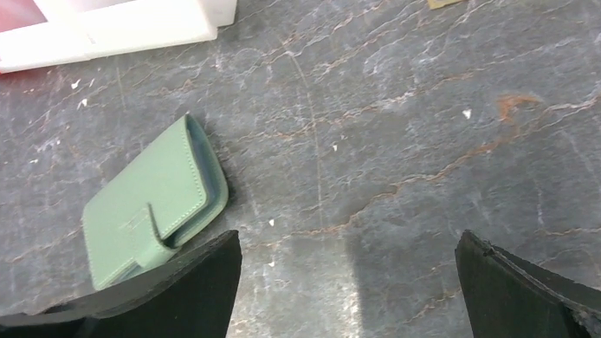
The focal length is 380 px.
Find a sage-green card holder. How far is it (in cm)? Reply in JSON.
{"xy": [164, 198], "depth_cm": 22.5}
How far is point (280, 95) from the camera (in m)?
0.232
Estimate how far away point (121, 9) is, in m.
0.237
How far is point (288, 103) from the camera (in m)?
0.228
